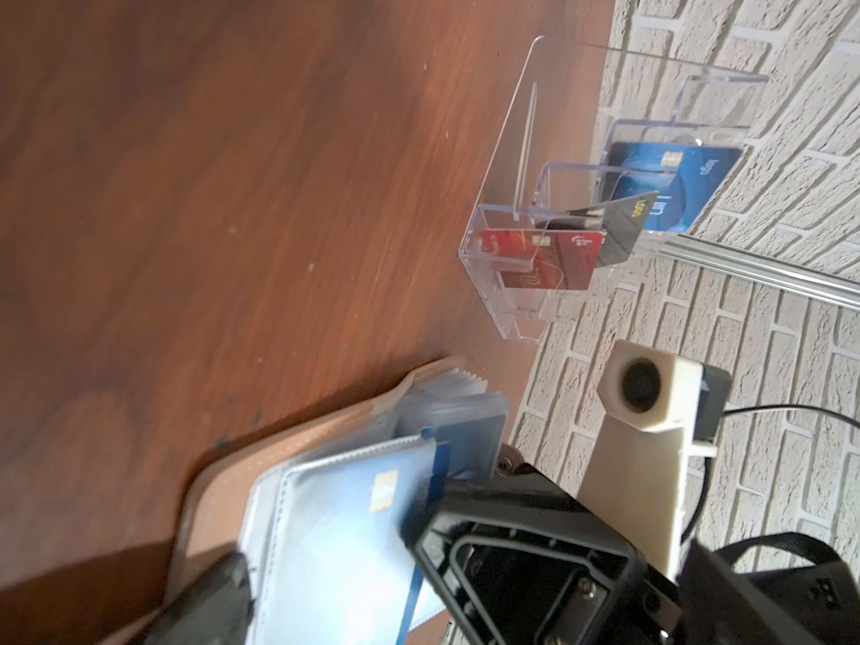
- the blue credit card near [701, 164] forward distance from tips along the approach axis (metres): 0.142
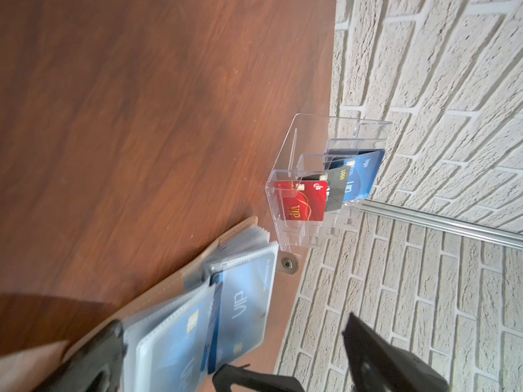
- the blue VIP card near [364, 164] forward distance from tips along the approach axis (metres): 0.171
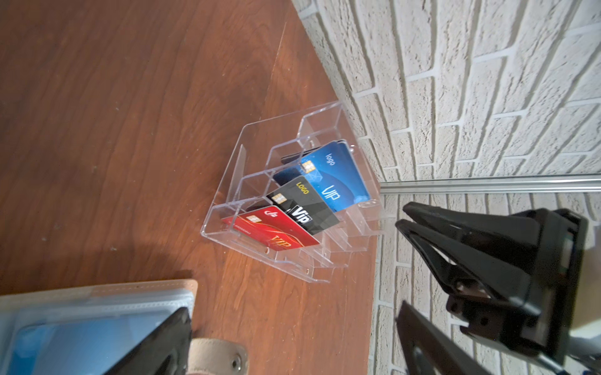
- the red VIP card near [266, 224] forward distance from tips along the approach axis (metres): 0.087
